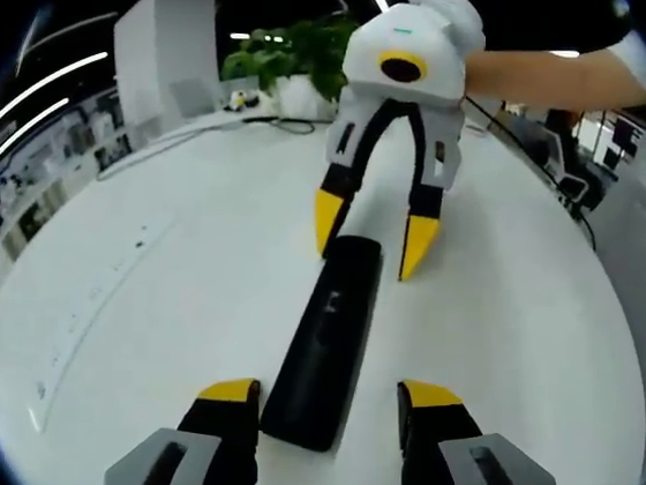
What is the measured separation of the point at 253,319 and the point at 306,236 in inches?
3.69

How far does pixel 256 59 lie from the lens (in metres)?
0.424

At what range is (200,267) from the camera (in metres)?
0.196

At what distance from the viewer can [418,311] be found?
158mm

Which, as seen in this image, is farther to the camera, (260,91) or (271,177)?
(260,91)

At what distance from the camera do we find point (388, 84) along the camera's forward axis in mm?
127

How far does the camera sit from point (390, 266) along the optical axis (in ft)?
0.631

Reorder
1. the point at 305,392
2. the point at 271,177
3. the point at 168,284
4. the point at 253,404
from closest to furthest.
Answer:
1. the point at 253,404
2. the point at 305,392
3. the point at 168,284
4. the point at 271,177

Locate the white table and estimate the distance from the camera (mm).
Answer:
[134,308], 160 mm

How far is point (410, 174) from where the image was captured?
32.7 cm

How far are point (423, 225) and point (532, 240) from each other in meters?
0.188

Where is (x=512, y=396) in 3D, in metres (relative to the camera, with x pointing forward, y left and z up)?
(0.098, -0.124, -0.098)

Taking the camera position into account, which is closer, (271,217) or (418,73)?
(418,73)

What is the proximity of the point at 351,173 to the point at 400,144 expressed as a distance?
33.2 cm

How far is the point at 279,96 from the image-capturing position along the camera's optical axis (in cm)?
57.0

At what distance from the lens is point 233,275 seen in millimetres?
188

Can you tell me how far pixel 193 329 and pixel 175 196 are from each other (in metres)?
0.232

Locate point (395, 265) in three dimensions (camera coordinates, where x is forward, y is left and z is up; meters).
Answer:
(0.193, -0.059, -0.018)
